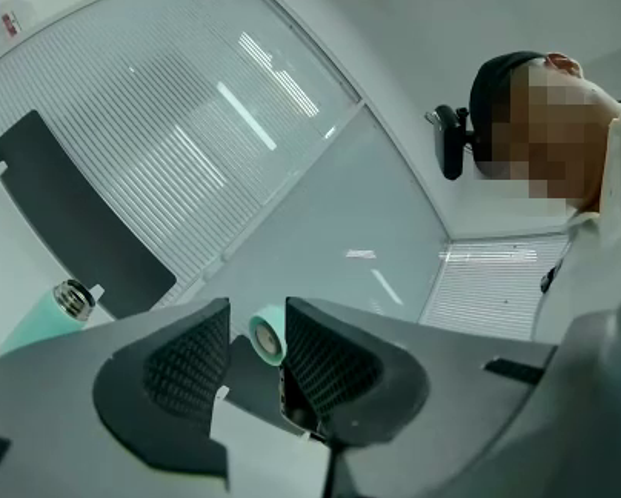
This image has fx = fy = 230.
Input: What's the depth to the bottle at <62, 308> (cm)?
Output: Estimated at 19.1 cm.
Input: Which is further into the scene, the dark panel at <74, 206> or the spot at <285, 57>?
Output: Looks like the spot at <285, 57>.
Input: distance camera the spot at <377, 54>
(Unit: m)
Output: Looks like 1.350 m.
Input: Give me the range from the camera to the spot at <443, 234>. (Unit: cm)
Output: 181.0 cm.
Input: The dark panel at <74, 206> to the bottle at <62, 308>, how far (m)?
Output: roughly 0.577 m
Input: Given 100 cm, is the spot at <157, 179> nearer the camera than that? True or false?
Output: true
